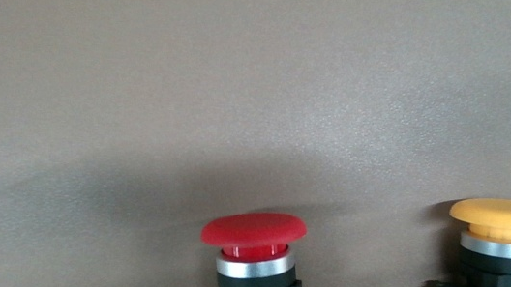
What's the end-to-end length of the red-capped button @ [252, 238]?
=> 3.6cm.
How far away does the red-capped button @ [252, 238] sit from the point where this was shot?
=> 13.0cm.
